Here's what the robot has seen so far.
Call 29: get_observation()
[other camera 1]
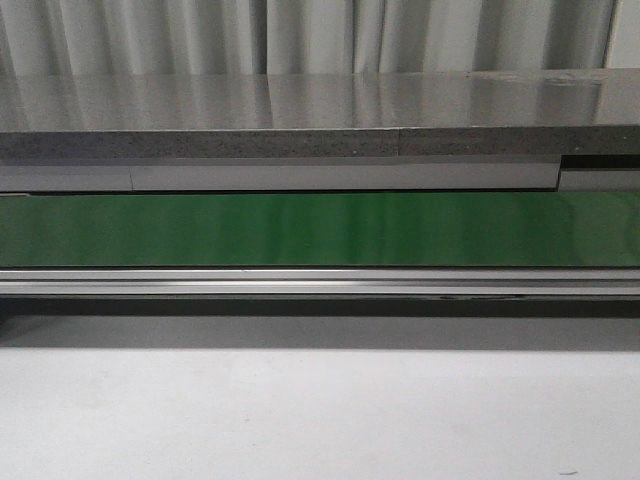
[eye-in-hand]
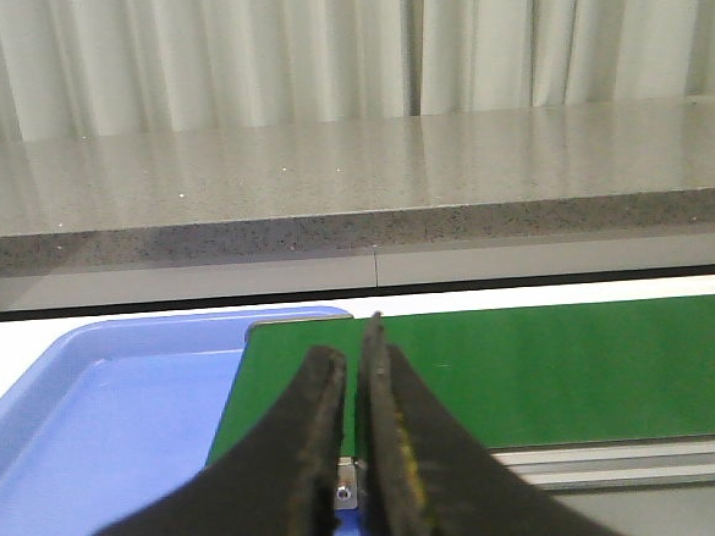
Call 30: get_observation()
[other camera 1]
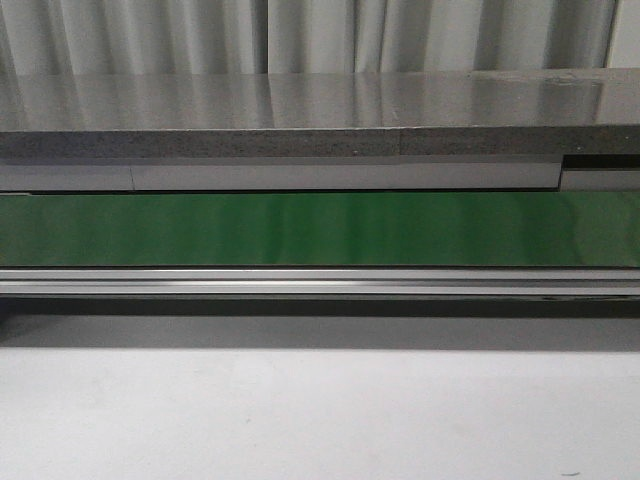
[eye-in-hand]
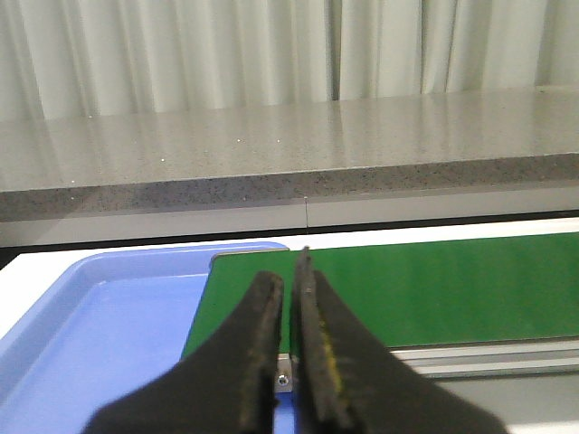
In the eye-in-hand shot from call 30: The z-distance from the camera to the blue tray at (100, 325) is 45.8 centimeters.
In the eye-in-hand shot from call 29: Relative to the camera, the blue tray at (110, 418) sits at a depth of 46.0 centimeters.
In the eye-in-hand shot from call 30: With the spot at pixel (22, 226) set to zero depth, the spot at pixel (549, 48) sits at 51.7 centimeters.
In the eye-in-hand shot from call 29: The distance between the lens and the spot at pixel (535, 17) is 109.0 centimeters.
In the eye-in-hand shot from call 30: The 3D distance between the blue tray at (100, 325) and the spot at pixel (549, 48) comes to 120.8 centimeters.
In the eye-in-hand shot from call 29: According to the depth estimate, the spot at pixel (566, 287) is 62.2 centimeters from the camera.
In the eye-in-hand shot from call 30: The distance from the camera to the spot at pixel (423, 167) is 59.9 centimeters.
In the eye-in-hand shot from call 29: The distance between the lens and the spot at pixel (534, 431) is 31.3 centimeters.
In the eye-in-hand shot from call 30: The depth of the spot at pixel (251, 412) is 6.1 centimeters.
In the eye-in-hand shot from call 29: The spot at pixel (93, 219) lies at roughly 63.3 centimeters from the camera.
